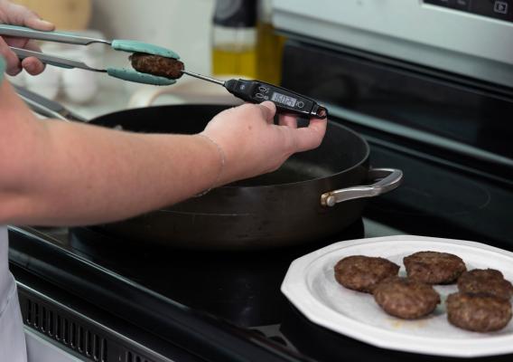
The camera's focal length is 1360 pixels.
object length the cooked meat patty located at (364, 271) (m): 0.06
bigger of the frying pan rim located at (251, 187) and the hamburger patty on tong located at (157, 65): frying pan rim
the hamburger patty on tong located at (157, 65) z distance from camera (m): 1.55
distance from camera to the black frying pan located at (258, 199) (m): 1.44
